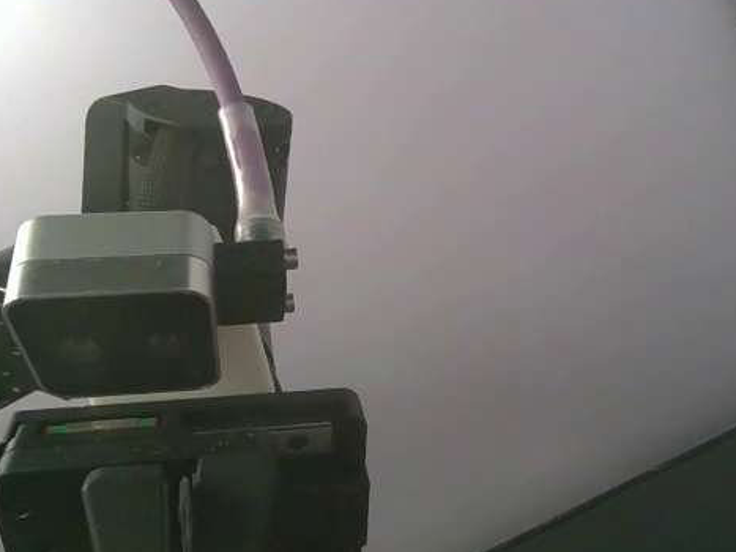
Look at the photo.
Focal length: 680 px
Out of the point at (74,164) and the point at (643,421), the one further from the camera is the point at (643,421).
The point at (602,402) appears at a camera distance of 30.2 inches.
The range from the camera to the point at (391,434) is 29.0 inches.
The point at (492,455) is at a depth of 29.9 inches.
